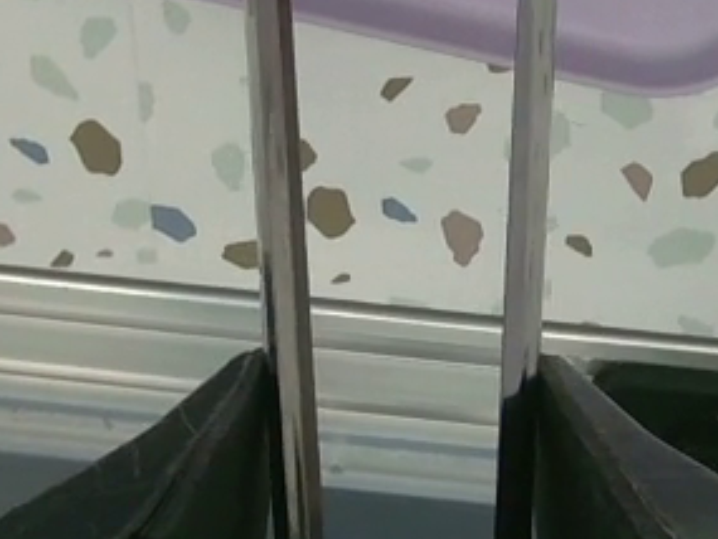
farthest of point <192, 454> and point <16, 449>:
Point <16, 449>.
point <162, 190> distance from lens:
30.3 centimetres.
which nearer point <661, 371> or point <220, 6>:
Point <220, 6>.
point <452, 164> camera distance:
28.6 centimetres.
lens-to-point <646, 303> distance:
31.1 centimetres.
